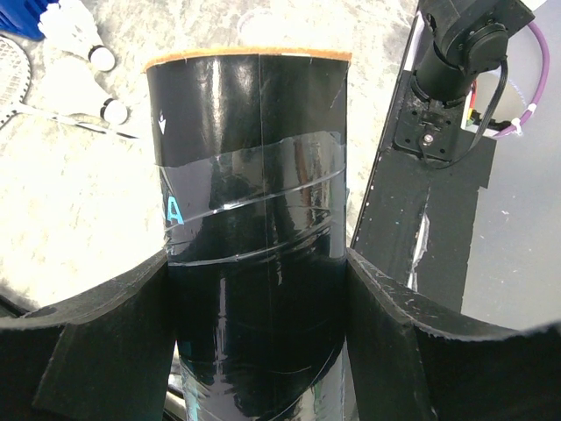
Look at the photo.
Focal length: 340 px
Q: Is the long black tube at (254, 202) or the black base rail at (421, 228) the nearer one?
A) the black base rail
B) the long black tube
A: B
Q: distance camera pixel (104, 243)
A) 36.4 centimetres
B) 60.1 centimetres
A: A
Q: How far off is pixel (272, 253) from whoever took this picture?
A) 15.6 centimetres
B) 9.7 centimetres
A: B
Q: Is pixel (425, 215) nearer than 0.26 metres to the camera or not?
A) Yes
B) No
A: B
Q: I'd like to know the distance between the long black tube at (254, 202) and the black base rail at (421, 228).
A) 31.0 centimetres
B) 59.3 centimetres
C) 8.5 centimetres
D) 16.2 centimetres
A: A
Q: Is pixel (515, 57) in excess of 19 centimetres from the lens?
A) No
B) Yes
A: B
